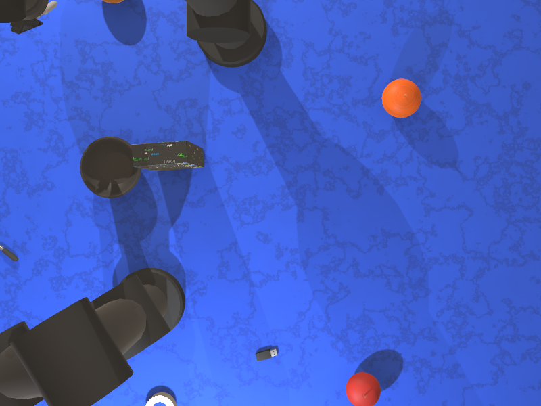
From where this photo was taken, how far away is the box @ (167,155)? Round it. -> 103 cm
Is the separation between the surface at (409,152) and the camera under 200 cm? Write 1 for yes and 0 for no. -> 1
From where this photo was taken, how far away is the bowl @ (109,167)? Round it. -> 121 cm
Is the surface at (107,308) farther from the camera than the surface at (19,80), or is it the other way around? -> the surface at (19,80)
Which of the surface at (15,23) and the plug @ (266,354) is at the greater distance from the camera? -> the plug @ (266,354)
